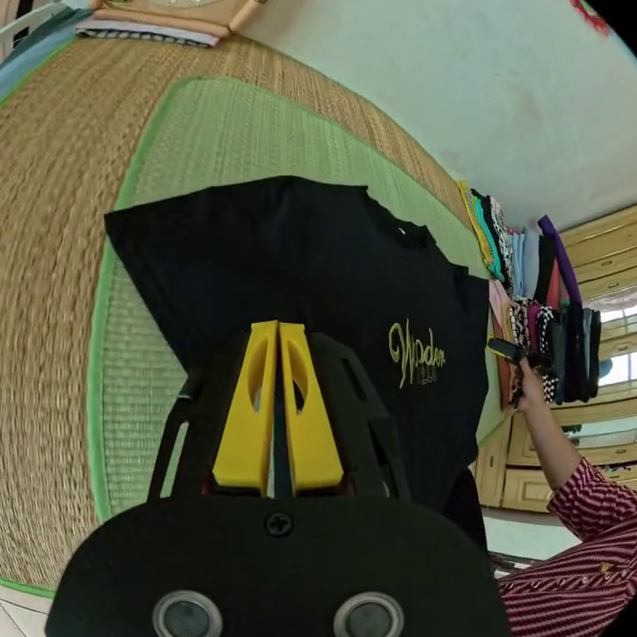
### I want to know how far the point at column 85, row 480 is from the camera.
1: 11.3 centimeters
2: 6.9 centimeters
1: 11.3 centimeters

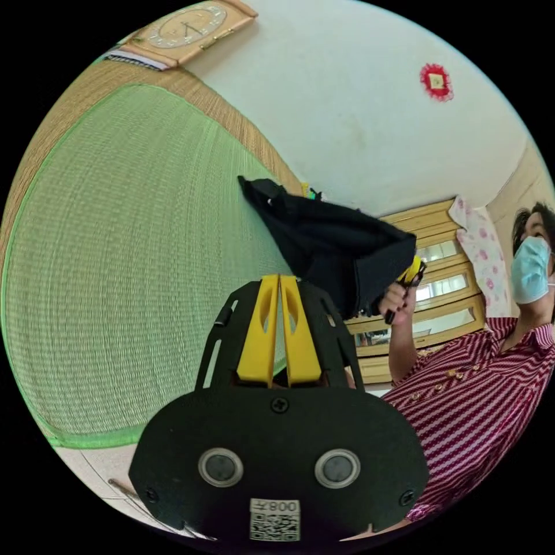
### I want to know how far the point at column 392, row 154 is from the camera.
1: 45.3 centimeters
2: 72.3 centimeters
2: 72.3 centimeters

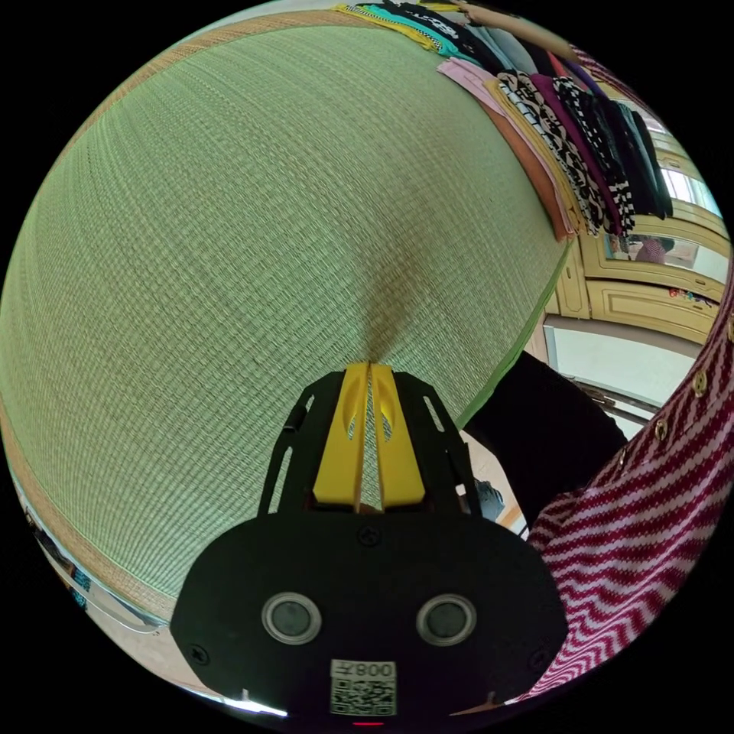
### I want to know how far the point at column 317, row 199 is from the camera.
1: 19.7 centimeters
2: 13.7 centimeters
2: 13.7 centimeters

